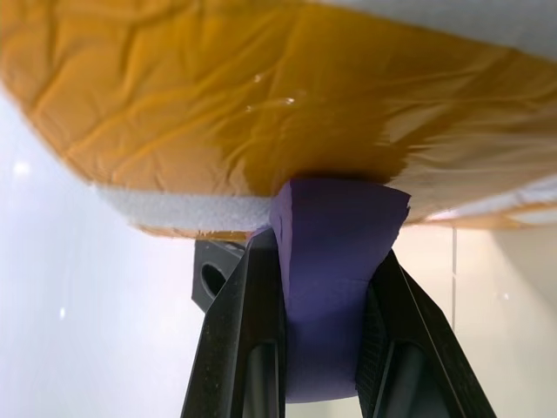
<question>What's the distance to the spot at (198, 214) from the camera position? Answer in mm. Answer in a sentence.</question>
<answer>The spot at (198, 214) lies at roughly 82 mm from the camera.</answer>
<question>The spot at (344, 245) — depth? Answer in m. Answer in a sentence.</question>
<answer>The depth of the spot at (344, 245) is 0.062 m.</answer>
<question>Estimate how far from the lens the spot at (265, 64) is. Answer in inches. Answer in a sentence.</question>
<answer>In this image, the depth of the spot at (265, 64) is roughly 1.9 in.</answer>
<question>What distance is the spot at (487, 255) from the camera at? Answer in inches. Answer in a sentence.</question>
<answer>Seen from the camera, the spot at (487, 255) lies at a depth of 10.6 in.</answer>
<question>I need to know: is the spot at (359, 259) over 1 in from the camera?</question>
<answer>Yes</answer>
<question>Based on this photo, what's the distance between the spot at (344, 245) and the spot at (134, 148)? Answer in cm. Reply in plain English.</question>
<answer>Straight-line distance, the spot at (344, 245) to the spot at (134, 148): 4.3 cm.</answer>
